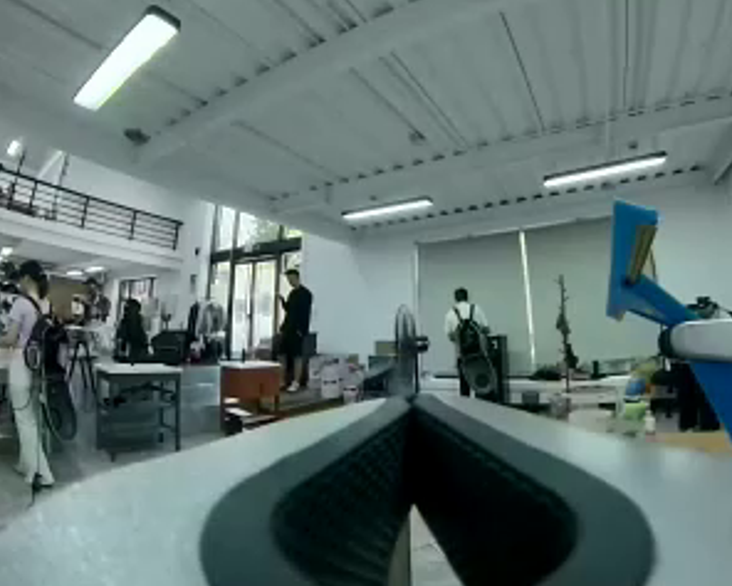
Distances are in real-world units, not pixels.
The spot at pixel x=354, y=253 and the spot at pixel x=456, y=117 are 137.1 inches apart.
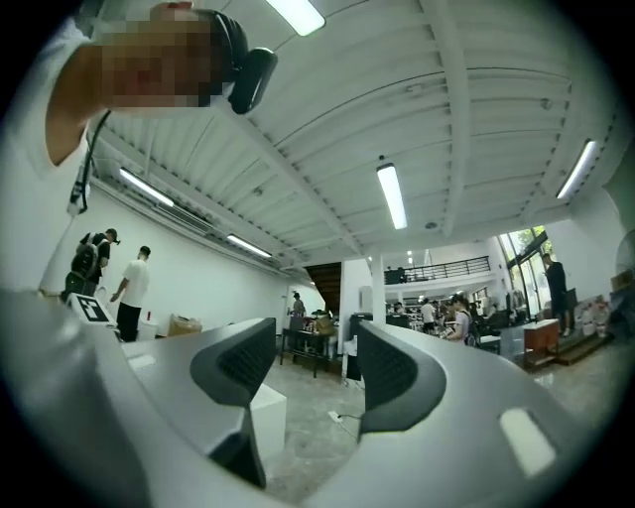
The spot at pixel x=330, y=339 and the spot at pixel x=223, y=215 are 140.5 inches apart.
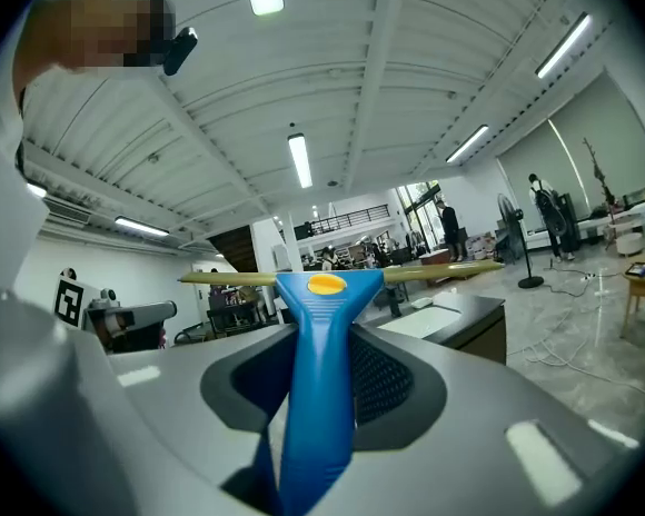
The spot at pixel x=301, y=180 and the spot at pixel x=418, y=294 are 133.1 inches apart.
